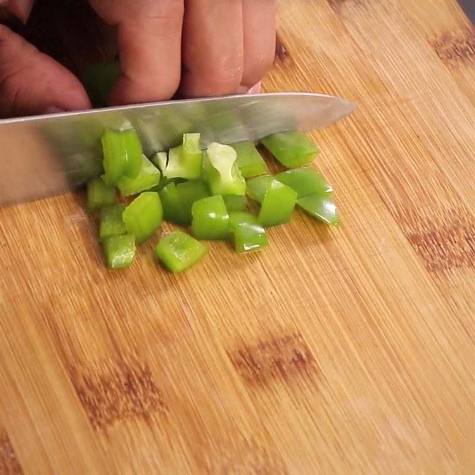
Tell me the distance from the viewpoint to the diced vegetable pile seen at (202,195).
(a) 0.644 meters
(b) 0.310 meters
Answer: (b)
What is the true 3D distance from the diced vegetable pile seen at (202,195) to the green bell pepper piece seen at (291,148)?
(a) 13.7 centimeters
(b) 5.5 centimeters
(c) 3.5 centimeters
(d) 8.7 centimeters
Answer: (c)
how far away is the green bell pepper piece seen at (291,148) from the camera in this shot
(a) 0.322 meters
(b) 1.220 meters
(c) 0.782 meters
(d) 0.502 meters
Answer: (a)
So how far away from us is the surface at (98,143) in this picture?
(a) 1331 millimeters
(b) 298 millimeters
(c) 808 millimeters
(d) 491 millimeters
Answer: (b)
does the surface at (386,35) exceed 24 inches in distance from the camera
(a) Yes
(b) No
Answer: (b)
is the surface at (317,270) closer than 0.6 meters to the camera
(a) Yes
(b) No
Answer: (a)
